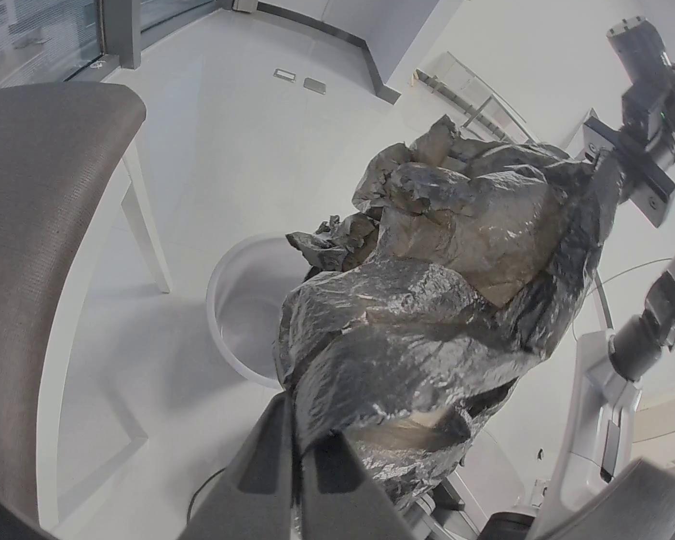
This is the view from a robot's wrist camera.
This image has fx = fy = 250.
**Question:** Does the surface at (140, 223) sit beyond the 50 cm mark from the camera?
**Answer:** No.

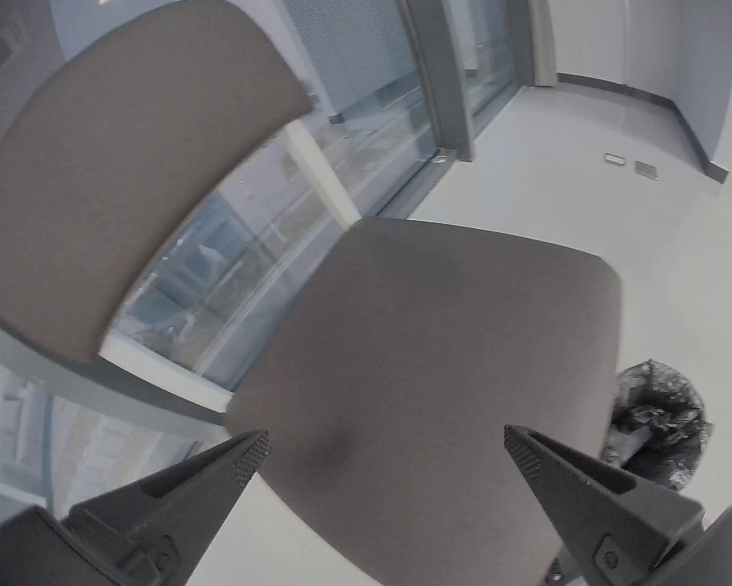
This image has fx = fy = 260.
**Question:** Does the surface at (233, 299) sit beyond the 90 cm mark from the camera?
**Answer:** No.

